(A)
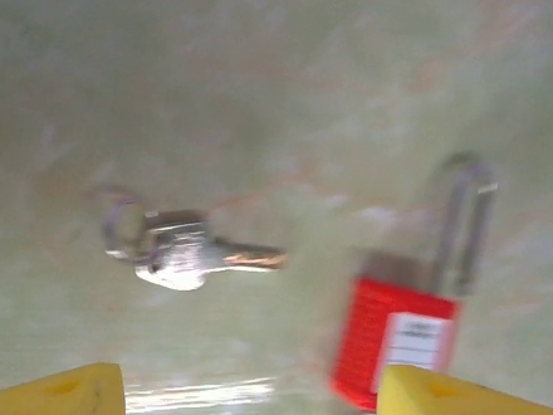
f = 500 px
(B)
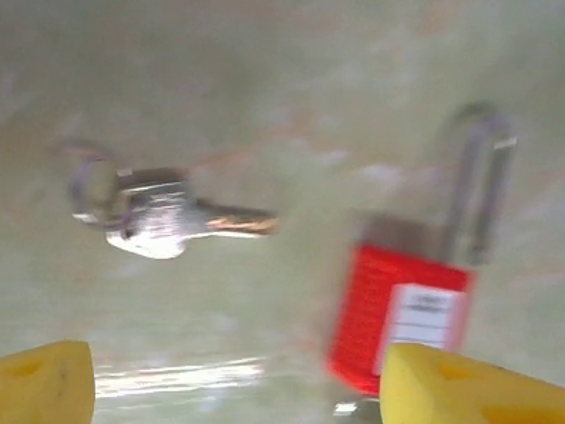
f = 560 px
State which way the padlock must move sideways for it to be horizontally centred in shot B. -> left
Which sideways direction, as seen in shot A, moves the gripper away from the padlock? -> left
